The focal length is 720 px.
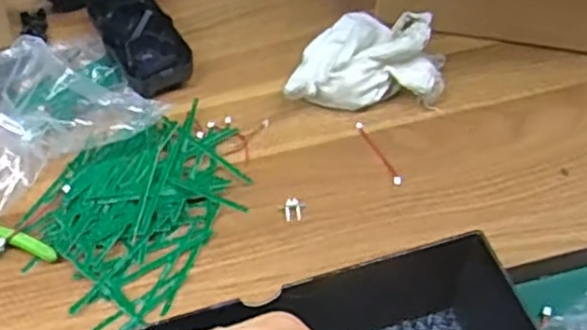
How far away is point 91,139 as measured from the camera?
1.630 ft

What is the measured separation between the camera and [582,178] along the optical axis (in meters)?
0.481

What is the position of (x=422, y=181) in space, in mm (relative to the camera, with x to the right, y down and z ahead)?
(84, 11, 479)

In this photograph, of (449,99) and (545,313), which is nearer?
(545,313)

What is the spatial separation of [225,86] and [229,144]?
2.21 inches

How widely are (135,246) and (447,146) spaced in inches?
8.62

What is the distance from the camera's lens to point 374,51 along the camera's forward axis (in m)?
0.493

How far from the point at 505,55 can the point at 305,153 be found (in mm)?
172

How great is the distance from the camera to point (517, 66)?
0.540 metres

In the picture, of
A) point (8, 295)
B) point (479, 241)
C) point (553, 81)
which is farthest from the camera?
point (553, 81)

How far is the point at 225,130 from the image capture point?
504 millimetres

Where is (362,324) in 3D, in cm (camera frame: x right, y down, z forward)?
(4.0, 9.4, 42.6)

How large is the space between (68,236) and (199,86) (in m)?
0.154

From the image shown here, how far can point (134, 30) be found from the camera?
1.784 ft

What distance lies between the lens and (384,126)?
0.509 m

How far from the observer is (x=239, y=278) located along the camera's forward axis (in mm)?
434

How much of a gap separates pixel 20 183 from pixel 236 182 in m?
0.138

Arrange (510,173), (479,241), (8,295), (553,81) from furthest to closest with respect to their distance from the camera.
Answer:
(553,81) > (510,173) > (8,295) > (479,241)

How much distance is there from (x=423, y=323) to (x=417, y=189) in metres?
0.089

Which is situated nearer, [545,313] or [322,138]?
[545,313]

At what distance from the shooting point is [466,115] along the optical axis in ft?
1.681

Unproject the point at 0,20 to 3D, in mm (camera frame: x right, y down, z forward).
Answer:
(-231, -115, 551)

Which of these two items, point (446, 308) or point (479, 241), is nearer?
point (479, 241)
